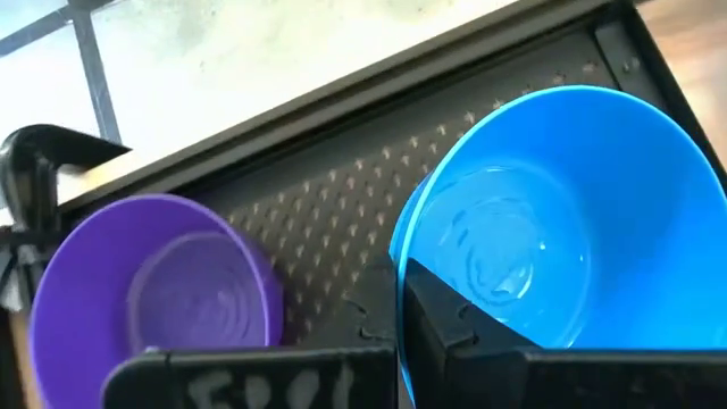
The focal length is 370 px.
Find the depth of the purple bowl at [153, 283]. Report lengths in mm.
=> 212
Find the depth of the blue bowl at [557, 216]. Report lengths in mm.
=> 140
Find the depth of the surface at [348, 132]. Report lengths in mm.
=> 202
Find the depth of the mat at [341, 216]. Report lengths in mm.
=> 200
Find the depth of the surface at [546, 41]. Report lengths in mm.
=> 187
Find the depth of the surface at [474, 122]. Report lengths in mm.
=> 192
